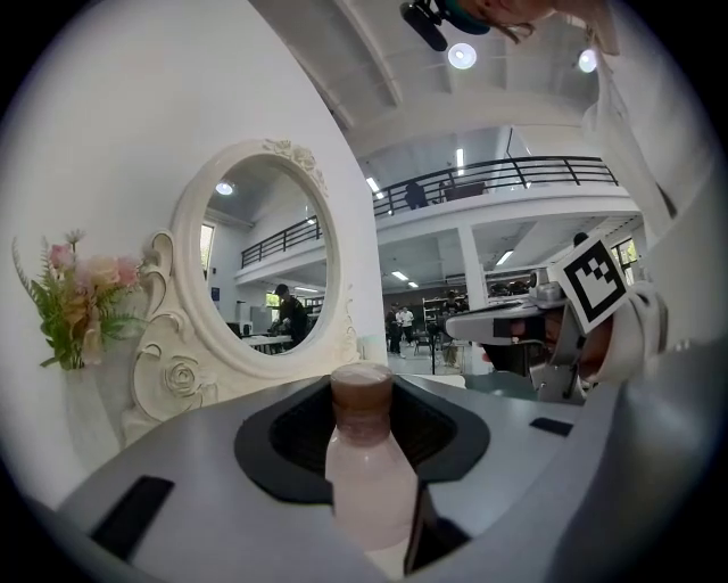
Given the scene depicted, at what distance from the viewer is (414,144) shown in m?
3.375

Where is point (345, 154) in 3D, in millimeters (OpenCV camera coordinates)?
(-102, -833, 869)

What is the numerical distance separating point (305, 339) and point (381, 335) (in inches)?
25.05

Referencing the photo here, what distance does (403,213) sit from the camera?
290.7 centimetres

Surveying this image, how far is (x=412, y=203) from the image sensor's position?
320.1cm

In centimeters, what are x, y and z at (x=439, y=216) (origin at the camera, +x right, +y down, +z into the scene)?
(129.8, -126.8, 260.6)

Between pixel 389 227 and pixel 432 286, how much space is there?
2583 mm

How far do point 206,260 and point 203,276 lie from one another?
4.9 cm

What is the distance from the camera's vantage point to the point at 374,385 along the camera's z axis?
0.092m

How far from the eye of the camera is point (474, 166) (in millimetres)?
2608

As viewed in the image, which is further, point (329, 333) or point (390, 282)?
point (390, 282)

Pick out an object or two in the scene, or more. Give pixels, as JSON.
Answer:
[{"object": "railed balcony", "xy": [513, 178]}]

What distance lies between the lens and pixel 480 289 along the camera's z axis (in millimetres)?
2254

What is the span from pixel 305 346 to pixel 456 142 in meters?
5.446

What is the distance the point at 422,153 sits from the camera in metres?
3.601

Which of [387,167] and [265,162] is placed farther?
[387,167]

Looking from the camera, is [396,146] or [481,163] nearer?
[481,163]

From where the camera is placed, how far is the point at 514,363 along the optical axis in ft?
0.497
